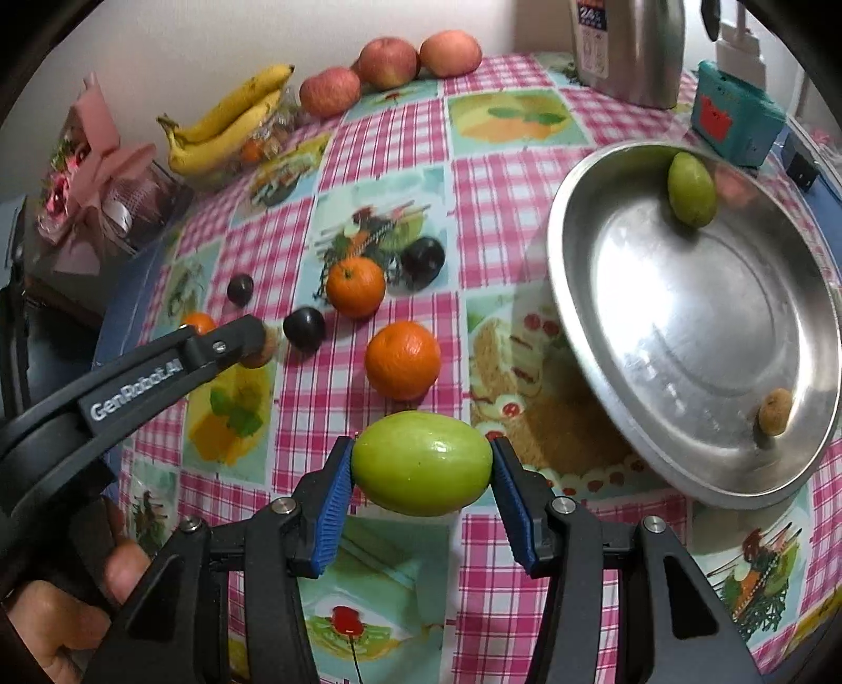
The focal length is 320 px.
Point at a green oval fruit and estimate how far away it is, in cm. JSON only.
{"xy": [422, 462], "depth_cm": 9.9}
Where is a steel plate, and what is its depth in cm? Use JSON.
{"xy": [579, 295], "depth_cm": 14.7}
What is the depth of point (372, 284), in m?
0.181
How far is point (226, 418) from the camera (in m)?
0.216
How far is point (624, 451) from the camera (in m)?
0.134
